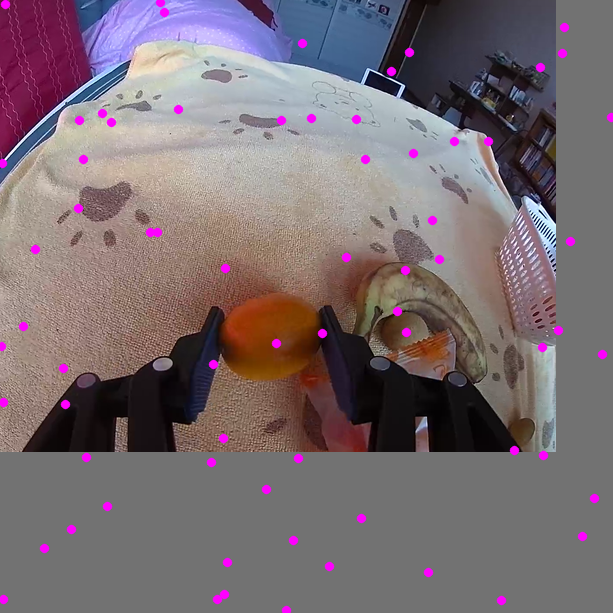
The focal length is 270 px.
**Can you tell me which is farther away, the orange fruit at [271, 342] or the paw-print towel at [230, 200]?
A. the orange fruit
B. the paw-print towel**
B

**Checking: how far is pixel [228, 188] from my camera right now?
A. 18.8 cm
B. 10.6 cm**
A

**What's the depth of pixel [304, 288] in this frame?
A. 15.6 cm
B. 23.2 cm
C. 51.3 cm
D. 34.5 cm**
A

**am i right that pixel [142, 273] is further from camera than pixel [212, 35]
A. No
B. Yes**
A

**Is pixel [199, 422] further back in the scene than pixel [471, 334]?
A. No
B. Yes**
A

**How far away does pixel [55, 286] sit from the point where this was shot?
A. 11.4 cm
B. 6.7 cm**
A

